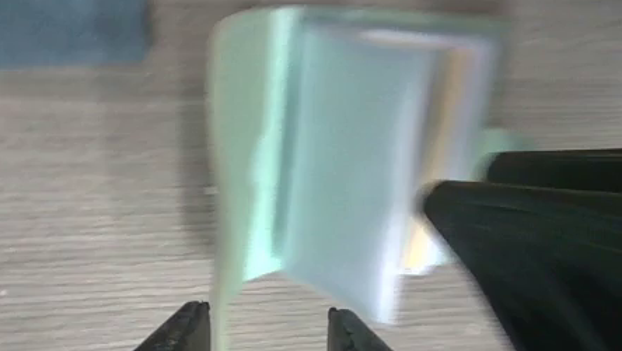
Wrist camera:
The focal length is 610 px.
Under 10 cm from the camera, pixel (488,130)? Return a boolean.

False

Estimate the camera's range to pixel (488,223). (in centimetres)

17.3 cm

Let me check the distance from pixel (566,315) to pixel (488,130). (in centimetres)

11.4 cm

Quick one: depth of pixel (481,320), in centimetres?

29.5 cm

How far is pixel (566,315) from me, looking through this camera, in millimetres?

161 mm

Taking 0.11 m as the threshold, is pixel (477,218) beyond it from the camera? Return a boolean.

True

